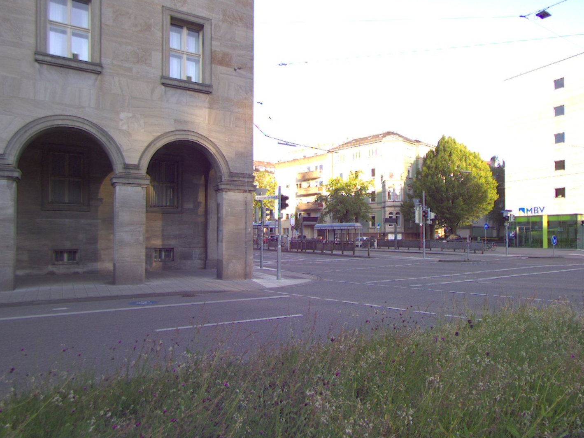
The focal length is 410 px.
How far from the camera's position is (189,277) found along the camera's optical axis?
14.3m

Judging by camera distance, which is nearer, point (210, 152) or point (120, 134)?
point (120, 134)

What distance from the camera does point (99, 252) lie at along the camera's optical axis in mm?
15848

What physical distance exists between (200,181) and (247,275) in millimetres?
5195

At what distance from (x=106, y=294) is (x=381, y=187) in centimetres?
5682

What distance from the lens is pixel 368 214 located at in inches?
2517

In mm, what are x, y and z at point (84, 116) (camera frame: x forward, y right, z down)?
(12600, -6438, -3038)

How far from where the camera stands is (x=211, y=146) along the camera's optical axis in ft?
47.9

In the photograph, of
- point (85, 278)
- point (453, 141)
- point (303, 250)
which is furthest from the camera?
point (453, 141)

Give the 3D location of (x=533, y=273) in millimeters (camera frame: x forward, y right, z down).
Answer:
(15744, 9404, 2060)

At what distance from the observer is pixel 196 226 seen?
58.4 ft

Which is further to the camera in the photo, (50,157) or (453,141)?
(453,141)

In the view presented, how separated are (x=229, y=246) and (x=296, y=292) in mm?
4207

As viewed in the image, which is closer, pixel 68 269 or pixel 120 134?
pixel 120 134

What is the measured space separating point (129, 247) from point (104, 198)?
12.7 feet

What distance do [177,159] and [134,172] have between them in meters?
4.29

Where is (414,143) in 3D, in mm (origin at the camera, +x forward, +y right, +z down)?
(67419, 20298, -12050)

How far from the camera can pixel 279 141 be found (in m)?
32.2

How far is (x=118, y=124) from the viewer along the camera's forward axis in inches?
515

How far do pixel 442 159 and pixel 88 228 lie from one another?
5022 centimetres

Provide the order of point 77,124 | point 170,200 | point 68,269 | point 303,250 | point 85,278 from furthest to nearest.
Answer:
point 303,250
point 170,200
point 68,269
point 85,278
point 77,124

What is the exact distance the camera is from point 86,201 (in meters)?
15.6

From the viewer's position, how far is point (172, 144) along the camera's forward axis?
1735 cm
